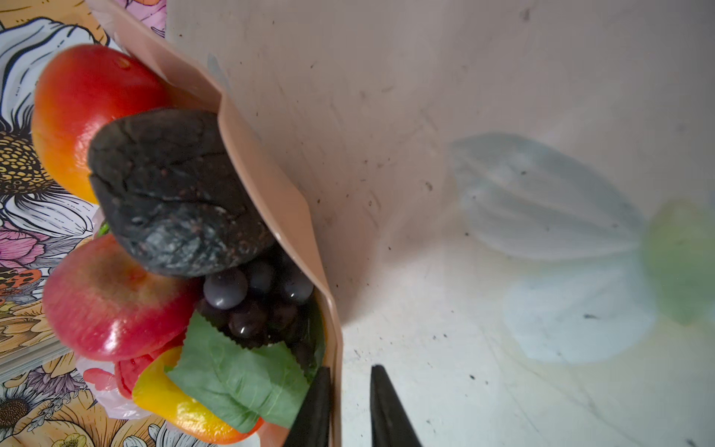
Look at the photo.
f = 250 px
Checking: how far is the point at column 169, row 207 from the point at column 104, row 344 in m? Straight line: 0.085 metres.
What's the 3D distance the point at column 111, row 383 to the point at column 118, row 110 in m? Close to 0.374 metres.
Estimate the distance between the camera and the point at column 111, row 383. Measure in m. The depth is 0.321 metres.
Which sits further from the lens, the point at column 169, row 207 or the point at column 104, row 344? The farther one is the point at column 104, row 344.
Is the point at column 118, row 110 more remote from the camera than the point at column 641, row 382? Yes.
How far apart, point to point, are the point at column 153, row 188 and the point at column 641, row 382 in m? Looks like 0.156 metres.
